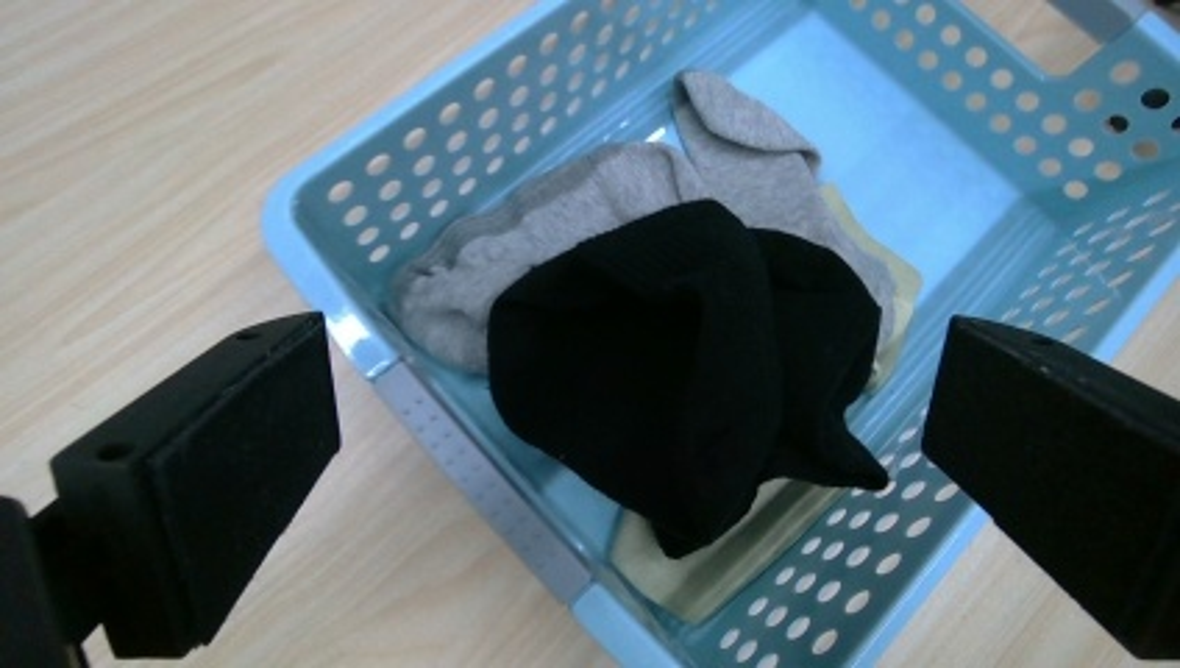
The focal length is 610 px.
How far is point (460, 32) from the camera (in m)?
0.297
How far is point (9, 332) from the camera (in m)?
0.240
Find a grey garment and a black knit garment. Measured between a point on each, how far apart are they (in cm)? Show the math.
Grey garment: pixel (752, 157), depth ≈ 27.6 cm
Black knit garment: pixel (730, 402), depth ≈ 17.0 cm
Difference in the image plane ≈ 10.6 cm
Depth difference = 27.6 − 17.0 = 10.6 cm
Straight-line distance = √(difference in the image plane² + depth difference²) = √(10.6² + 10.6²) = 15.0 cm
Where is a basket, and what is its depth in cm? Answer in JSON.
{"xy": [1000, 168], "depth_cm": 29.7}
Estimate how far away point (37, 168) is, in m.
0.260
